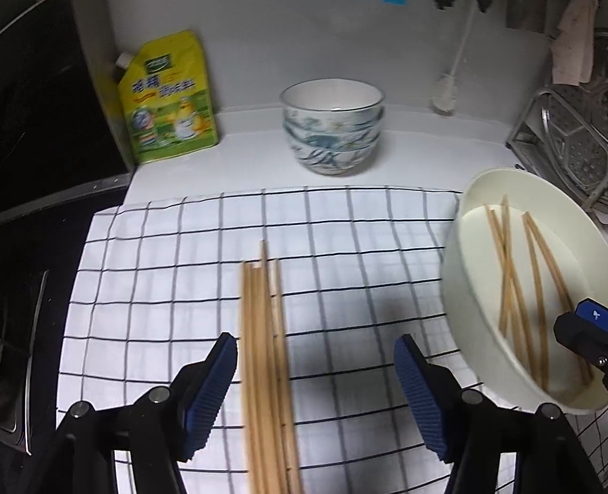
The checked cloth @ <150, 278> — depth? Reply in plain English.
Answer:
Looks like 0.271 m.
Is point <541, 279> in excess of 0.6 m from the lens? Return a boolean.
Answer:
False
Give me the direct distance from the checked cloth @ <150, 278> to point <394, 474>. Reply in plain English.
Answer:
Looks like 0.295 m.
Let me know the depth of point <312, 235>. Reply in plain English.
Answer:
Somewhere near 0.307 m.
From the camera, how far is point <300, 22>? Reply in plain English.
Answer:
It's about 0.296 m away.
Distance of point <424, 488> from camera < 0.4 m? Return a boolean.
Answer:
True
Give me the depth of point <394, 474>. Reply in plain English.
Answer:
Estimated at 0.178 m.
